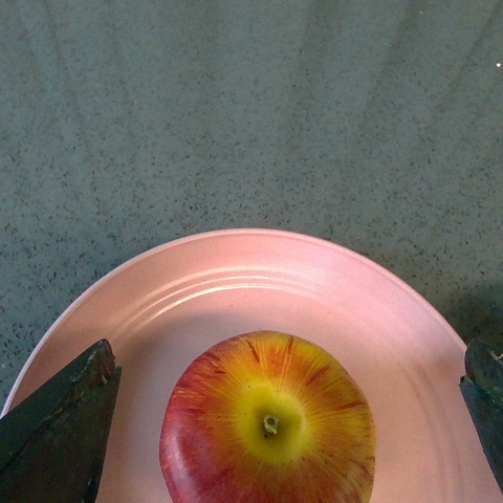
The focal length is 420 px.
Vertical direction in the photo, the plate at x=224, y=284 to the apple at x=267, y=432: down.
To line up with the plate at x=224, y=284, the gripper should sidestep left.
In terms of distance from the viewer, the apple at x=267, y=432 is, compared with the plate at x=224, y=284, closer.
